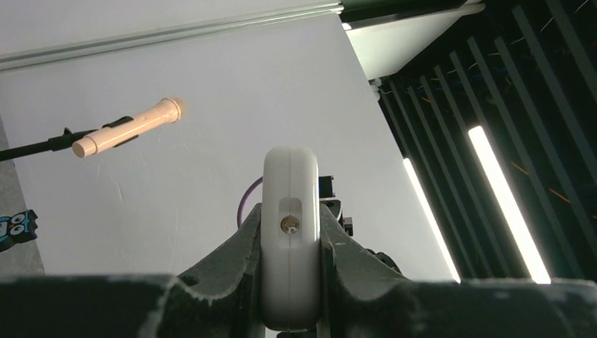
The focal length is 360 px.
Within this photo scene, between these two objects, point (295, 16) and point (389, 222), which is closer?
point (389, 222)

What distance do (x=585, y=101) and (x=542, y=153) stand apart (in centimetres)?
34.4

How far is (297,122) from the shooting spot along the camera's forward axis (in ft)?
3.291

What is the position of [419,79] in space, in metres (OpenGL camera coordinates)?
(0.835, 0.620, -2.451)

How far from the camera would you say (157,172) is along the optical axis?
2.825 feet

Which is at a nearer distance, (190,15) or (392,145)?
(190,15)

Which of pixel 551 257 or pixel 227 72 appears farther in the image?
pixel 551 257

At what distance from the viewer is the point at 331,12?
3.693 feet

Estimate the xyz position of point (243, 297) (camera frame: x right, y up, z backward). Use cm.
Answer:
(-1.2, -2.9, -8.0)

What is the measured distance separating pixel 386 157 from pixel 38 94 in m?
0.914

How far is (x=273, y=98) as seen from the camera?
3.275 ft

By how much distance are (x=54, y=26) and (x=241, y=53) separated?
17.51 inches

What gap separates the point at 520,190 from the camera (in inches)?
80.19

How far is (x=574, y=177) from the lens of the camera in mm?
1733

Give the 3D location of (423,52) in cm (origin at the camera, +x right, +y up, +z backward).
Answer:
(84.1, 78.1, -238.3)

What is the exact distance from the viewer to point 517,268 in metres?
2.230

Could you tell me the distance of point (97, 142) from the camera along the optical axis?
0.537 metres

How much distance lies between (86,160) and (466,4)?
78.63 inches

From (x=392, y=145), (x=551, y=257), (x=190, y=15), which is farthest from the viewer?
(x=551, y=257)

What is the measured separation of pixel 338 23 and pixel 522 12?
119.4 centimetres

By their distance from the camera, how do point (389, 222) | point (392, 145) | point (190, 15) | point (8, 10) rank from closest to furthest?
point (8, 10)
point (190, 15)
point (389, 222)
point (392, 145)

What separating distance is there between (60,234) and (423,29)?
79.92 inches

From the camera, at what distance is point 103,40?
87.7 cm
